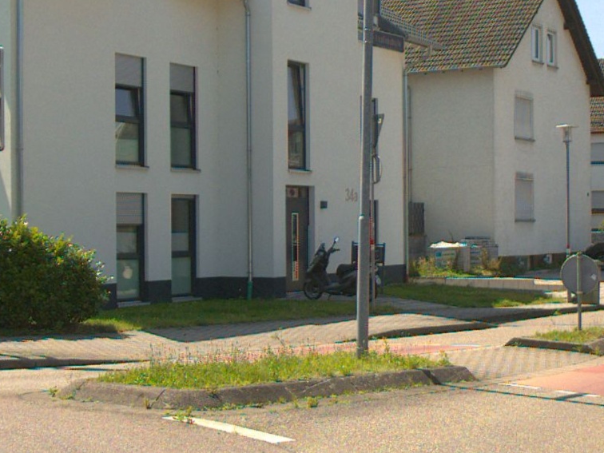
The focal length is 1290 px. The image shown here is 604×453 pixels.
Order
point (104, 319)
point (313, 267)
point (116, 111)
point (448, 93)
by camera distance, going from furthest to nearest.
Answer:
1. point (448, 93)
2. point (313, 267)
3. point (116, 111)
4. point (104, 319)

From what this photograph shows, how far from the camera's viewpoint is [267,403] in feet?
38.5

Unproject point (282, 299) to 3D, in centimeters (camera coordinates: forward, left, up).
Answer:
(2886, 44, -155)

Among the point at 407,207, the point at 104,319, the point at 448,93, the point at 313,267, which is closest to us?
the point at 104,319

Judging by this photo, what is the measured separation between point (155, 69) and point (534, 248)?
23073 millimetres

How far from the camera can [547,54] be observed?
164 feet

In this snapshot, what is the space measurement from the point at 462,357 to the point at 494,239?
27.8m

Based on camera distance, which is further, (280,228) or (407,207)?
(407,207)

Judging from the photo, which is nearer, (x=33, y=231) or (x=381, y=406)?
(x=381, y=406)

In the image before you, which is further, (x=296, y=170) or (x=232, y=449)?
(x=296, y=170)

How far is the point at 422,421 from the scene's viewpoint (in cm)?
1087

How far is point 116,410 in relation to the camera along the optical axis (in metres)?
11.1

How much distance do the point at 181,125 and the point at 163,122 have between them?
832 mm

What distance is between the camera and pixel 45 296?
2048cm

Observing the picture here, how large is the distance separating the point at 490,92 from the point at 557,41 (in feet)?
22.7

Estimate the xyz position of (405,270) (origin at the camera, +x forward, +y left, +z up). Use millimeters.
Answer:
(38468, -3084, -1246)

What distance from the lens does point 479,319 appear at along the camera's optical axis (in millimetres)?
25347

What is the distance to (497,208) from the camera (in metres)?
44.8

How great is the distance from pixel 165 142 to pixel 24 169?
452 cm

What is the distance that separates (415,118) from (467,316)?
20.1 meters

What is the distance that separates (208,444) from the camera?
9.27 meters

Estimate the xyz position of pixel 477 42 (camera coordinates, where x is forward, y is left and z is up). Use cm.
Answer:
(4578, -622, 622)

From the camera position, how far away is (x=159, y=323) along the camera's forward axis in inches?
870
